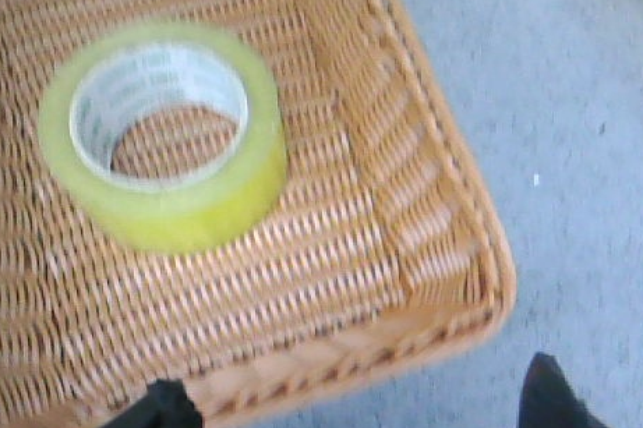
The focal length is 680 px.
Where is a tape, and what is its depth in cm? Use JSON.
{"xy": [154, 67], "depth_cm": 34.1}
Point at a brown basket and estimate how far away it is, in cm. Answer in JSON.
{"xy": [377, 273], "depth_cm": 34.6}
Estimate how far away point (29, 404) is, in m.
0.298
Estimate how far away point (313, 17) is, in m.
0.398
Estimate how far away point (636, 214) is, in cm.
38.2
